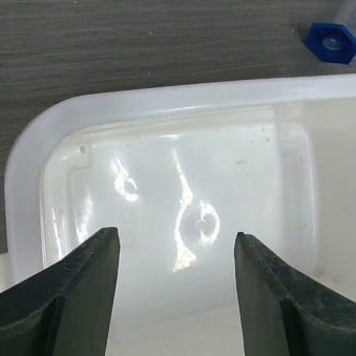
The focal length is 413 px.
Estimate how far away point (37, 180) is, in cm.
17.9
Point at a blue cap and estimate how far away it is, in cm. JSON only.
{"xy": [331, 41], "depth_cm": 41.3}
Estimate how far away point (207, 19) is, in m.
0.389
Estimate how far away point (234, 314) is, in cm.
43.7
